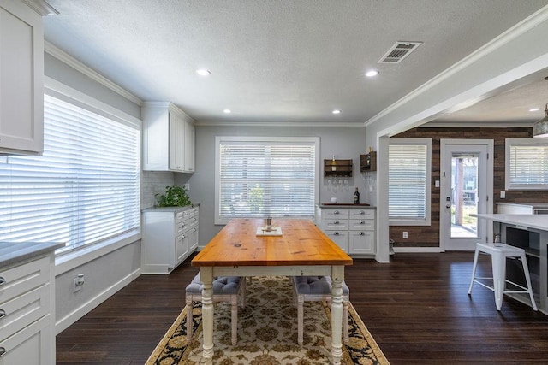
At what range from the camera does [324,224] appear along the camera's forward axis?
4672 millimetres

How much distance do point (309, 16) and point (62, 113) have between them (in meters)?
2.31

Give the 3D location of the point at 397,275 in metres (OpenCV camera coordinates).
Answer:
(1.75, 1.32, 3.83)

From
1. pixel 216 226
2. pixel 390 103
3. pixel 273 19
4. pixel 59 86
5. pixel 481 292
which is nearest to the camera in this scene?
pixel 273 19

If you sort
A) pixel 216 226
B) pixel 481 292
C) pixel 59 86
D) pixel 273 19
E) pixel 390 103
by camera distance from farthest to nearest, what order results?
1. pixel 216 226
2. pixel 390 103
3. pixel 481 292
4. pixel 59 86
5. pixel 273 19

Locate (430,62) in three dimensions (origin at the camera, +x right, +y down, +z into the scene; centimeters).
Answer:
(146, -112, 252)

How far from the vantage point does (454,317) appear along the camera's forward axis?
2.64 m

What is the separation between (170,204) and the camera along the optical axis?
169 inches

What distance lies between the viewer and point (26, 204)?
2.10m

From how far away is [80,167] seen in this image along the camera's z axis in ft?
8.84

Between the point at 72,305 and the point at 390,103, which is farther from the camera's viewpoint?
the point at 390,103

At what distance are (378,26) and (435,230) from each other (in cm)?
439

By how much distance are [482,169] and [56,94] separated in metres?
6.44

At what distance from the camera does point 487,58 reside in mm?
2205

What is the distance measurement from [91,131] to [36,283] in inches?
73.5

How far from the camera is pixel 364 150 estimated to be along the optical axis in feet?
17.2

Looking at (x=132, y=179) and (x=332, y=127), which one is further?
(x=332, y=127)

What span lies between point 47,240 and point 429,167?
5.61m

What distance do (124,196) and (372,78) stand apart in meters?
3.32

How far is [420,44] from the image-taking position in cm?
218

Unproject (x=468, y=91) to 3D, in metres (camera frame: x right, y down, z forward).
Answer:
(1.73, -0.81, 2.40)

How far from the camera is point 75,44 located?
2229mm

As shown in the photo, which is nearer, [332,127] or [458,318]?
[458,318]
